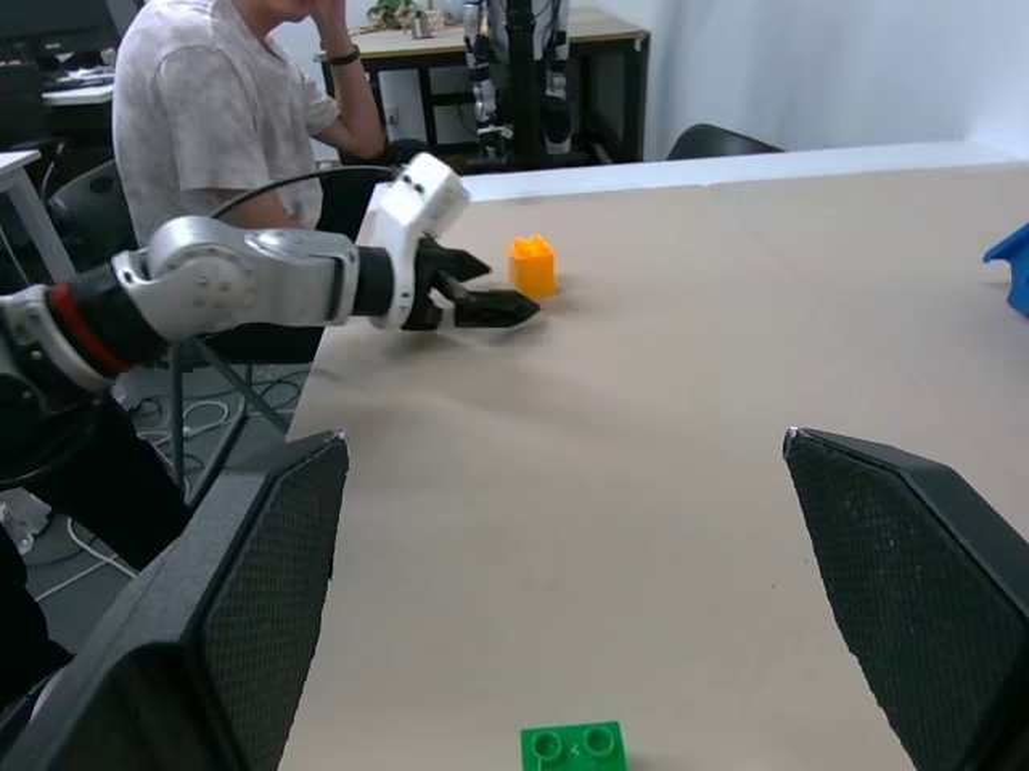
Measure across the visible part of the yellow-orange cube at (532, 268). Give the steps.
Real size: about 3.7 cm
Edges: (510, 269), (555, 267)
Size in pixels = sqrt((555 - 510)^2 + (269 - 267)^2) = 45 px
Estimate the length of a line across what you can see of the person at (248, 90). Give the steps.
Real size: about 36.6 cm
Edges: (113, 131), (360, 57)
Size in pixels = sqrt((360 - 113)^2 + (131 - 57)^2) = 258 px
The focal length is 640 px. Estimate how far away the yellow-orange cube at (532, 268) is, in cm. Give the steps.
Depth = focal length * real size / size in pixels = 640 * 3.7 / 45 = 52.6 cm
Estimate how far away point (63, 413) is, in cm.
36.0
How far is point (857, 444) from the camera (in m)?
0.09
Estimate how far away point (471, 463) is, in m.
0.34
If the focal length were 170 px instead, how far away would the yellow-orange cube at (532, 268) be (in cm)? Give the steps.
Depth = focal length * real size / size in pixels = 170 * 3.7 / 45 = 14.0 cm
